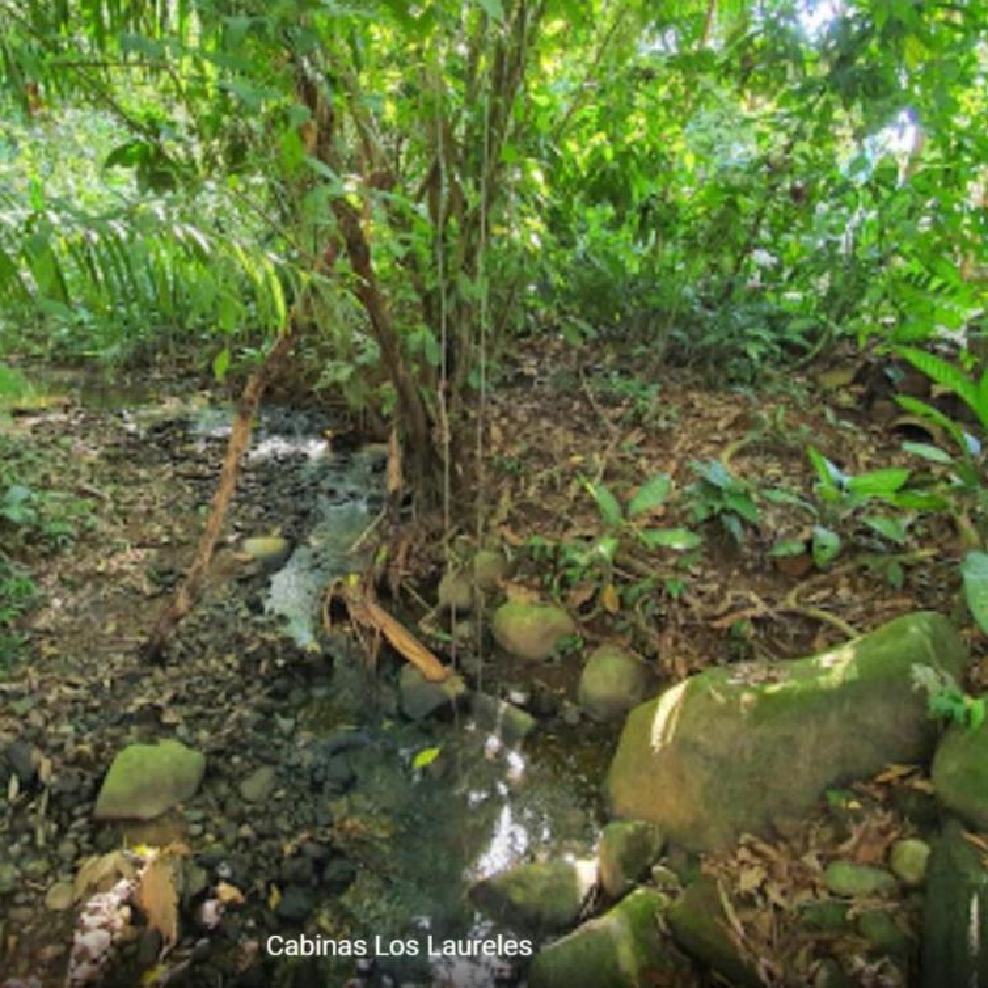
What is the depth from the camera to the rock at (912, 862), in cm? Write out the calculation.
Opposite edges: (912, 837), (911, 887)
Actual size parallel to the image plane ≈ 11.1 cm
Size in the image = sqrt((912 - 911)^2 + (887 - 837)^2) = 50 px
Focal length ≈ 740 px
Distance = focal length * actual size / size in the image = 740 * 11.1 / 50 = 164.3 cm
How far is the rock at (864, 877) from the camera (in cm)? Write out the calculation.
Opposite edges: (823, 873), (895, 888)
Actual size parallel to the image plane ≈ 16.7 cm
Size in the image = sqrt((895 - 823)^2 + (888 - 873)^2) = 74 px
Distance = focal length * actual size / size in the image = 740 * 16.7 / 74 = 167.0 cm
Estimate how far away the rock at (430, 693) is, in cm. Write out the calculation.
Opposite edges: (398, 688), (463, 688)
Actual size parallel to the image plane ≈ 23.1 cm
Size in the image = 463 - 398 = 65 px
Distance = focal length * actual size / size in the image = 740 * 23.1 / 65 = 263.0 cm
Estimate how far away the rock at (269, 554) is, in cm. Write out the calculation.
Opposite edges: (240, 549), (292, 549)
Actual size parallel to the image plane ≈ 24.4 cm
Size in the image = 292 - 240 = 52 px
Distance = focal length * actual size / size in the image = 740 * 24.4 / 52 = 347.2 cm
